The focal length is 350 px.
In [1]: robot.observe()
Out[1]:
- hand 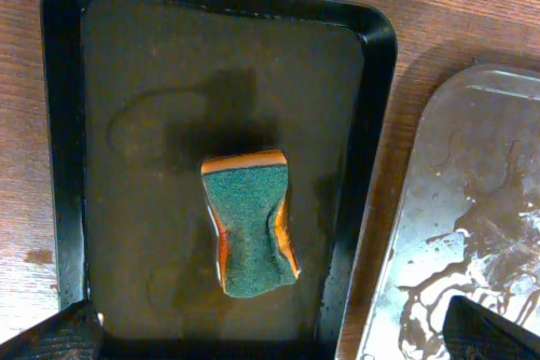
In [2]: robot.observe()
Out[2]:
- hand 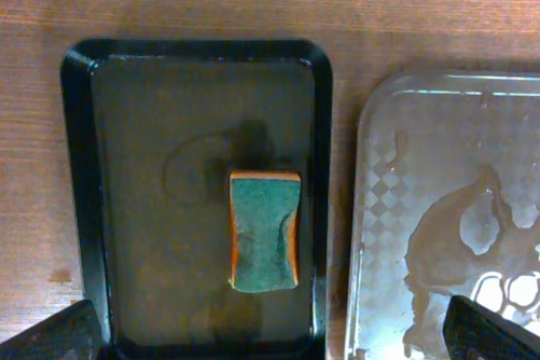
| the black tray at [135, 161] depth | 288 millimetres. |
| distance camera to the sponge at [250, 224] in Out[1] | 228 millimetres. |
